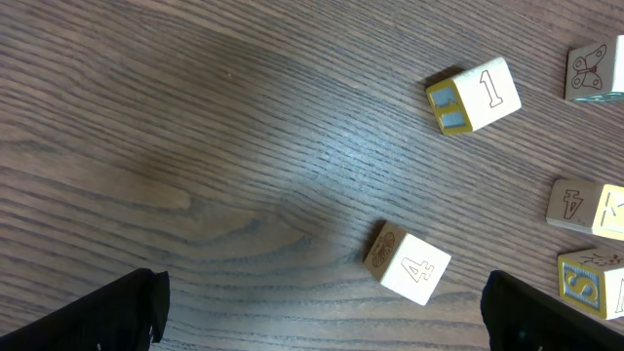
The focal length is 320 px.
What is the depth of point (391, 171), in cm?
18.9
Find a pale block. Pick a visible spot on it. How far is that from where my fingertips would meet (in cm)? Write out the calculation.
Where the fingertips would meet: pixel (309, 288), depth ≈ 9.5 cm
Pale block: pixel (406, 263), depth ≈ 16.2 cm
Forward = object depth − fingertip depth = 16.2 − 9.5 = 6.7 cm
Right of the fingertips ≈ 4.9 cm
Down from the fingertips ≈ 1.1 cm
Total distance = √(forward² + right² + down²) = √(6.7² + 4.9² + 1.1²) = 8.4 cm
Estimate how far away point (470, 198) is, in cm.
19.8
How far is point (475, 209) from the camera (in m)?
0.199
